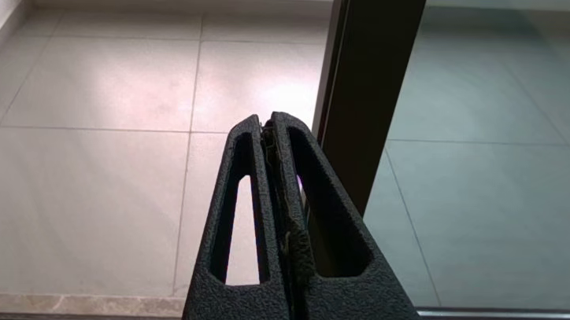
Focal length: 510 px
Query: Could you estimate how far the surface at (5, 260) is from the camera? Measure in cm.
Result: I'd say 113.3 centimeters.
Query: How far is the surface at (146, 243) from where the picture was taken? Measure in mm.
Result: Somewhere near 1227 millimeters.
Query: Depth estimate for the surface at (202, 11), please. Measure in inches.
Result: Depth: 82.5 inches.
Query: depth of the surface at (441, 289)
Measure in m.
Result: Around 1.147 meters.
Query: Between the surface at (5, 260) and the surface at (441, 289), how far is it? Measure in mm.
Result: Somewhere around 990 millimeters.
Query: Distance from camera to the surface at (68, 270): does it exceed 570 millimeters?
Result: Yes
